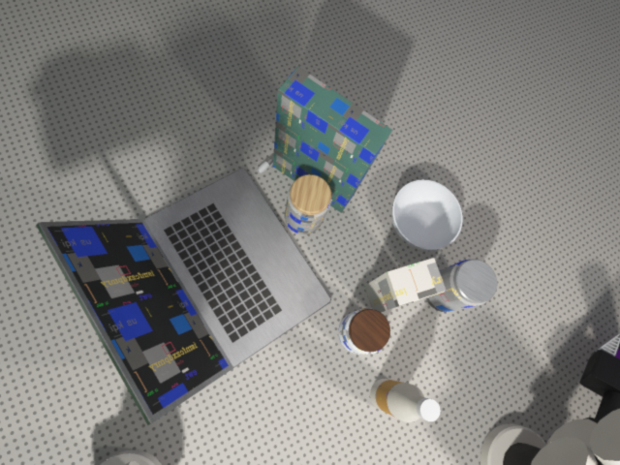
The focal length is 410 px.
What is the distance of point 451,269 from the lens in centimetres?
75.8

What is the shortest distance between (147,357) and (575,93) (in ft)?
3.952

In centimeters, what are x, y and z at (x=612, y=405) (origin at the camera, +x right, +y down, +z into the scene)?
(55.0, 31.4, 71.8)

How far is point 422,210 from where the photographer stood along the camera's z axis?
0.925 m

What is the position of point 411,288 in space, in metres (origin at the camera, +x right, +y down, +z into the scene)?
(0.175, 0.096, 0.701)

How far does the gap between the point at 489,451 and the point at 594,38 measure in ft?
3.777

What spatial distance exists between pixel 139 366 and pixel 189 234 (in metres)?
0.290

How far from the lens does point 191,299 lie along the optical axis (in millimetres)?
805

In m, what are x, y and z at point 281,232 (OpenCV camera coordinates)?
(-0.059, 0.001, 0.865)

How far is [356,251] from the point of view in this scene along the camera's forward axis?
0.885m

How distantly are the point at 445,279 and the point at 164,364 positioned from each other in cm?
51.3

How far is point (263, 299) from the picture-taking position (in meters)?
0.823

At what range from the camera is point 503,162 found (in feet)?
3.252

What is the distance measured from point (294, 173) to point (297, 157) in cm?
8.0

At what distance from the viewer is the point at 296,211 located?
76.3 cm

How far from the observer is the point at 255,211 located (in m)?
0.871

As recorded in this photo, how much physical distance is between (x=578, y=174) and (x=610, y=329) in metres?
0.383

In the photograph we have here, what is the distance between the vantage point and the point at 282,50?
100.3cm
